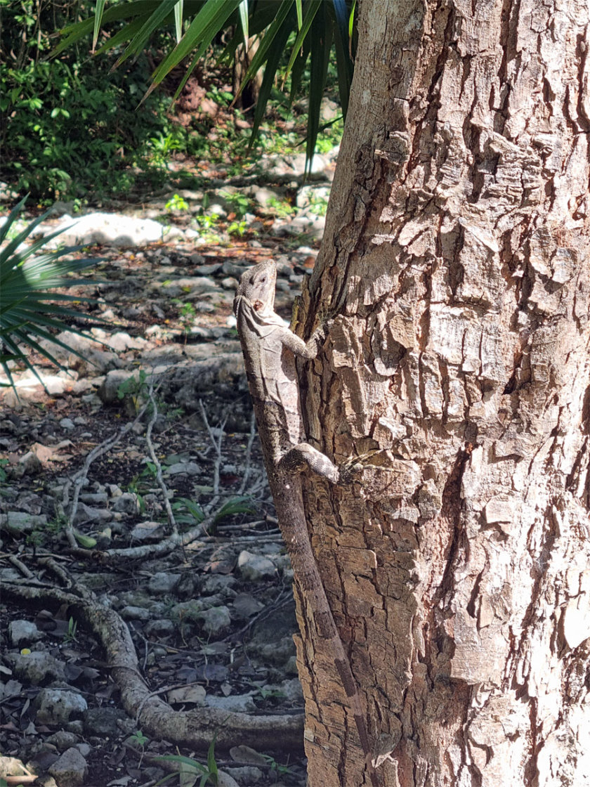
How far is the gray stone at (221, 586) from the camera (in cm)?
328.1
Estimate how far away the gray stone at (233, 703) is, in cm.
268.6
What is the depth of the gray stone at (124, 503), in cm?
389.3
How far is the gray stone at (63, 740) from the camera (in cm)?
248.0
